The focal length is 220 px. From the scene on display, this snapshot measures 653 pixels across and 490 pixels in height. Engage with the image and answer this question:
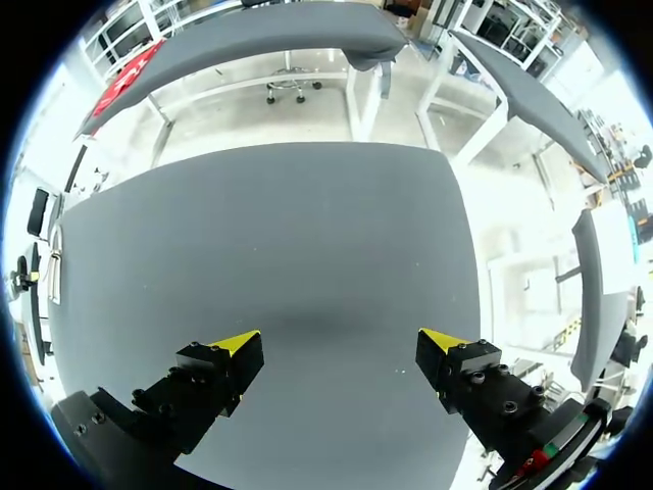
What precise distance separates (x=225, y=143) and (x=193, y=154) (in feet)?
0.821

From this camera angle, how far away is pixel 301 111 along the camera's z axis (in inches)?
46.36

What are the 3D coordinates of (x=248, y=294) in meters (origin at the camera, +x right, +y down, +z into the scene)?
(-0.103, 0.047, 0.229)

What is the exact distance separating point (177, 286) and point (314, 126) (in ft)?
4.095

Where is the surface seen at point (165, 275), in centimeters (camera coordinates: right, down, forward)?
(-23.4, 3.0, 22.2)

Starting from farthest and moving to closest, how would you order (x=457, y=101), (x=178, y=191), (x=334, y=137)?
(x=457, y=101) > (x=334, y=137) > (x=178, y=191)

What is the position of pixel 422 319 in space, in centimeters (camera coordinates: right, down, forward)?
(10.1, 7.9, 23.7)

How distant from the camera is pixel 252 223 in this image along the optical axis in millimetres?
246

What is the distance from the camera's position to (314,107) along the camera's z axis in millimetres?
1193

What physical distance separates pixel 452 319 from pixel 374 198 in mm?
184

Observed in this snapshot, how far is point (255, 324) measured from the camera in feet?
0.729

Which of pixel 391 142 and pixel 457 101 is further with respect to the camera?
pixel 457 101

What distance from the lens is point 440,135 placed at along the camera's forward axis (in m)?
1.252

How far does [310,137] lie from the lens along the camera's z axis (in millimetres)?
1137

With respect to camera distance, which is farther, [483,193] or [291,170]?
[483,193]

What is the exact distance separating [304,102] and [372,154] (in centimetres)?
131.0

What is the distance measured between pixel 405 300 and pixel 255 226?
199 mm

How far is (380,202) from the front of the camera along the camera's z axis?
263 mm

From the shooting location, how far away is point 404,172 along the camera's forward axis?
0.907 feet

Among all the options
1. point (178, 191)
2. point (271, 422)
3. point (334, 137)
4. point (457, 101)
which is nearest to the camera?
point (271, 422)

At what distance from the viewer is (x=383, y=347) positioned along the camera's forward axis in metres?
0.227

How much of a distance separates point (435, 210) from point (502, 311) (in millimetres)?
1249
